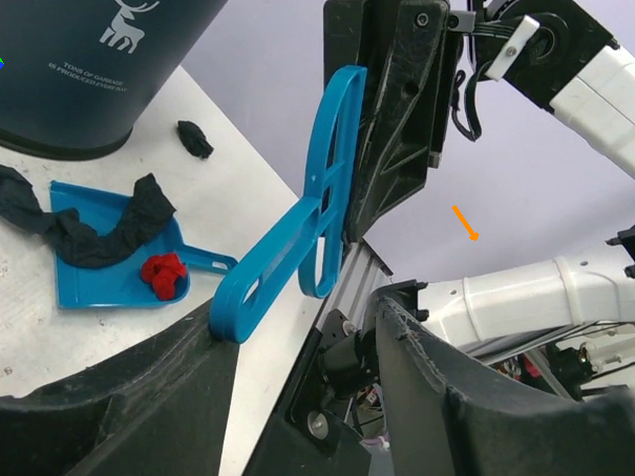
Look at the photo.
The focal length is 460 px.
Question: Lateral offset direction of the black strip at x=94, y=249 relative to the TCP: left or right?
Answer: Left

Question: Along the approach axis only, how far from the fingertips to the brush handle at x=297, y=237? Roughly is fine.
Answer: 2 centimeters

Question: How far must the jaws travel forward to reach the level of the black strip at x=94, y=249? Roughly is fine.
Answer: 16 centimeters

